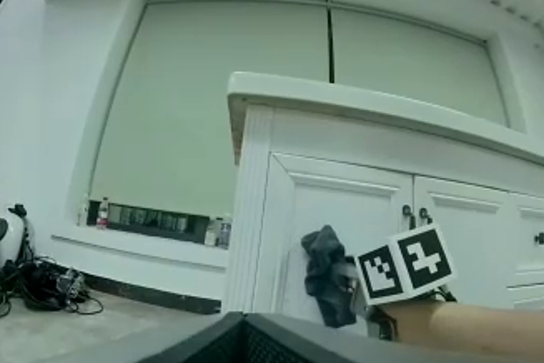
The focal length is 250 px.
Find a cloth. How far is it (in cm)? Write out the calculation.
Pixel: (325, 278)
Endpoints: (304, 281), (344, 275)
Span in the image = sqrt((344 - 304)^2 + (281 - 275)^2) = 40 px
True span: about 6.2 cm
Depth = focal length * true span / span in the image = 250 * 6.2 / 40 = 38.8 cm
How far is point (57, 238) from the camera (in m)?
1.50
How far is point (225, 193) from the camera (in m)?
1.64
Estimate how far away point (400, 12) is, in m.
1.76
